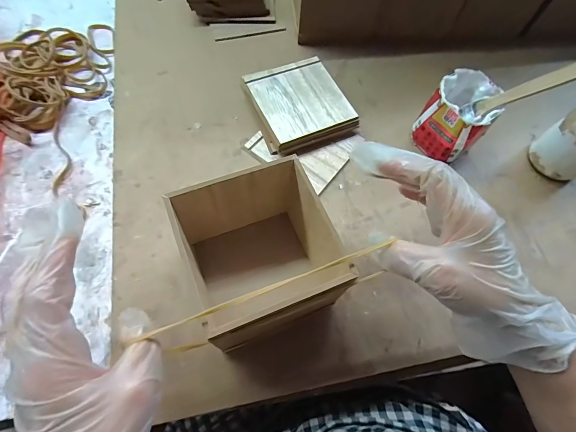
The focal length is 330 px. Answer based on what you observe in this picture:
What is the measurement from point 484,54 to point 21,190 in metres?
0.639

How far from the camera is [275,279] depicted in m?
0.326

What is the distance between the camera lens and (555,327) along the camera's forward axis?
0.224 m

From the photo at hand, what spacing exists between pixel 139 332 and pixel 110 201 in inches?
8.36

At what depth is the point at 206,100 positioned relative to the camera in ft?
1.401

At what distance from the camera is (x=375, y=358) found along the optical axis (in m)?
0.310

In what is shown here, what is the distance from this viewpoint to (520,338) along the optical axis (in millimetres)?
227

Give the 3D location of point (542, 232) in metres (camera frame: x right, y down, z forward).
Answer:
(0.285, 0.019, 0.374)

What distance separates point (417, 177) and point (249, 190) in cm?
13.6

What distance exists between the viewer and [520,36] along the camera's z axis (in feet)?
1.615

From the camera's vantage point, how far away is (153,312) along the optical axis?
319 mm

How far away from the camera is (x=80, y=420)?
0.171m

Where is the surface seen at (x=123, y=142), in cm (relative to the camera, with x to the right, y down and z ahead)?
(-19.4, -8.7, 39.4)

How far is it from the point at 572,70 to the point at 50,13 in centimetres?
64.0

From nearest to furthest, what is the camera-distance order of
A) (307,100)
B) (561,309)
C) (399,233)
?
1. (561,309)
2. (399,233)
3. (307,100)

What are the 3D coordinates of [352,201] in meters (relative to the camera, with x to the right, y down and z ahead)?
(0.074, -0.017, 0.383)

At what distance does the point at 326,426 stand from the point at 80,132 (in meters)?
0.421

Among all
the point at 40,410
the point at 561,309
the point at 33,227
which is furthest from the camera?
the point at 561,309

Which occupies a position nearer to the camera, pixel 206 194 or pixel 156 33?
pixel 206 194

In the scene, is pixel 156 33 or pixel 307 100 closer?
pixel 307 100

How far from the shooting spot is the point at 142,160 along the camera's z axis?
38.4 centimetres

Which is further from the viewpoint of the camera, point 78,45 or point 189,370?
point 78,45

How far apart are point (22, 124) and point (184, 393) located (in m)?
0.355
